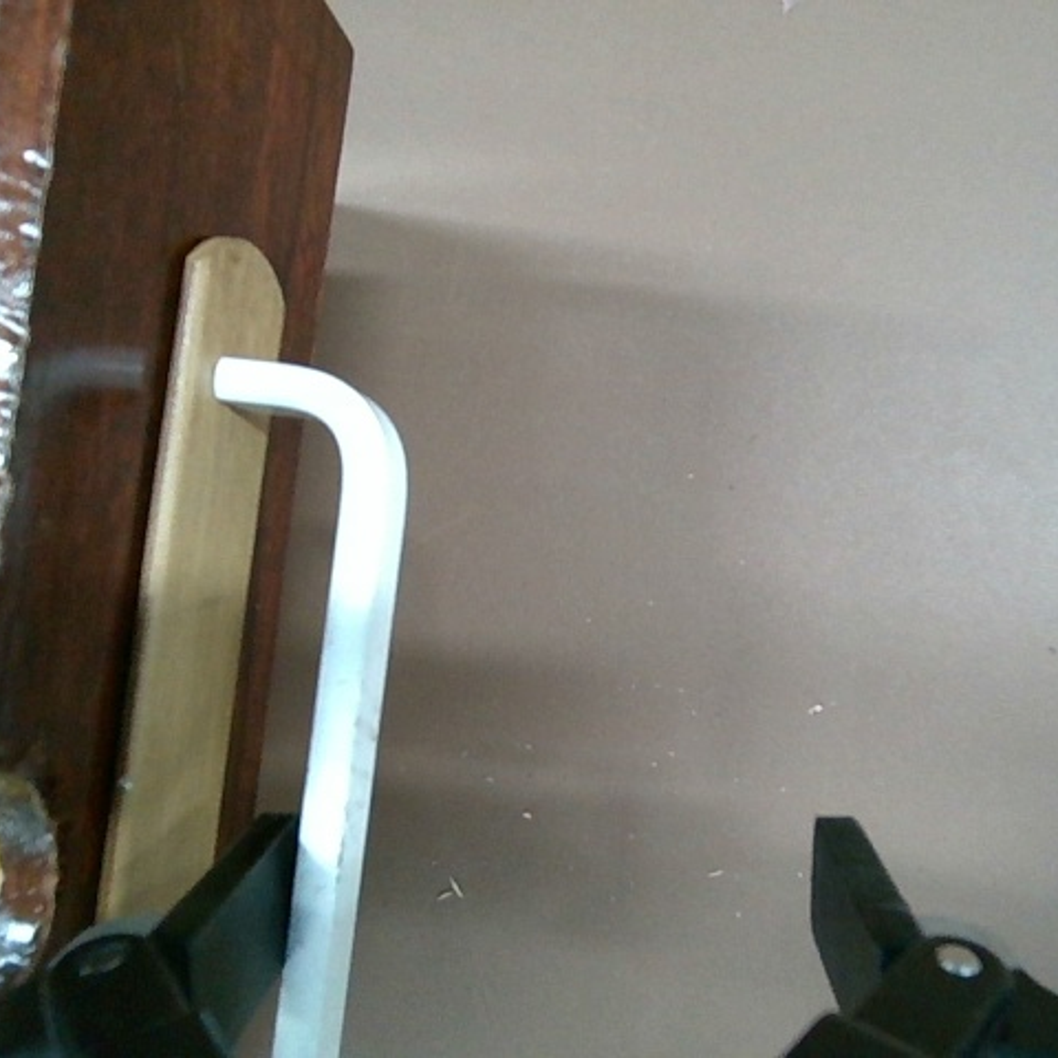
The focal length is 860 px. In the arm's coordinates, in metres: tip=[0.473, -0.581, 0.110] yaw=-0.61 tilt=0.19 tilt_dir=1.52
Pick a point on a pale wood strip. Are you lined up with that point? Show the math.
Pale wood strip: pixel (201, 574)
Spot straight below the gripper: (622, 750)
Error right in the picture ≈ -0.060 m
Error up in the picture ≈ 0.056 m
Picture right, in the arm's axes = (cos(yaw), sin(yaw)) = (cos(-0.61), sin(-0.61)) = (0.820, -0.573)
Picture up, in the arm's axes = (-sin(yaw), cos(yaw)) = (0.573, 0.820)
Move = error right × picture right + error up × picture up = -0.060 × (0.820, -0.573) + 0.056 × (0.573, 0.820) = (-0.017, 0.080) m
Goal = tip + move = (0.473, -0.581) + (-0.017, 0.080) = (0.456, -0.501) m
Distance to move = √((-0.017)² + 0.080²) = 0.082 m
Lined up (within 0.02 m)? 0.082 ≥ 0.02, so no
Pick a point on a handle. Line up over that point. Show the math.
Handle: pixel (358, 640)
Spot straight below the gripper: (622, 750)
Error right in the picture ≈ -0.028 m
Error up in the picture ≈ 0.044 m
Picture right, in the arm's axes = (cos(yaw), sin(yaw)) = (cos(-0.61), sin(-0.61)) = (0.820, -0.573)
Picture up, in the arm's axes = (-sin(yaw), cos(yaw)) = (0.573, 0.820)
Move = error right × picture right + error up × picture up = -0.028 × (0.820, -0.573) + 0.044 × (0.573, 0.820) = (0.002, 0.052) m
Goal = tip + move = (0.473, -0.581) + (0.002, 0.052) = (0.475, -0.529) m
Distance to move = √(0.002² + 0.052²) = 0.052 m
Lined up before the move (within 0.02 m)? 0.052 ≥ 0.02, so no
